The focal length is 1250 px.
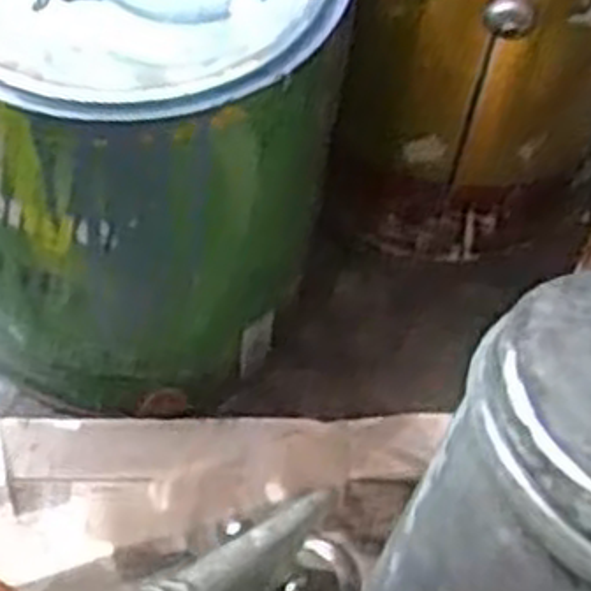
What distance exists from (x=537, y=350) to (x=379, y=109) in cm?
29.5

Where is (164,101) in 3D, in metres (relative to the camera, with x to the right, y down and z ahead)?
(-0.042, -0.062, 0.393)

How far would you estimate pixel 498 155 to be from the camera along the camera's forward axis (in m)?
0.540

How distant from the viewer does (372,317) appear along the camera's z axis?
0.596 m

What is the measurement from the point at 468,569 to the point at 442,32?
0.898 ft

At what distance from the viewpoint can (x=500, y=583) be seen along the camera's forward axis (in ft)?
0.824

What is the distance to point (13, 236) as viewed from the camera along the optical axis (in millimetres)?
449

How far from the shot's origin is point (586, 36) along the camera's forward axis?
1.578 feet

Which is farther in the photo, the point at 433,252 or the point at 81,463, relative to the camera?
the point at 433,252

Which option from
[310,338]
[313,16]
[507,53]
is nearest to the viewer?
[313,16]

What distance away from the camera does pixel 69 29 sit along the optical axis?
427 millimetres

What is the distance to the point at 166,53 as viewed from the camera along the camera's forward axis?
0.422 m

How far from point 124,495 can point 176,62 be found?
0.191 meters

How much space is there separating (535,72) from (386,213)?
110 mm

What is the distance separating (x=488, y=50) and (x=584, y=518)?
0.285 metres

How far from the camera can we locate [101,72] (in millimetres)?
411

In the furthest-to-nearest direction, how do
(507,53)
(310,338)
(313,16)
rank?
(310,338) → (507,53) → (313,16)

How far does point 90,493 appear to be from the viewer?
0.515 m

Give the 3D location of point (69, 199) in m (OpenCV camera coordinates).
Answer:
(-0.077, -0.033, 0.421)

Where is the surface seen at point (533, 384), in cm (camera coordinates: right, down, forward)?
(4.5, 1.6, 24.2)

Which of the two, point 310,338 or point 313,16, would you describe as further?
point 310,338

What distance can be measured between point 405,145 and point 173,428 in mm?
157
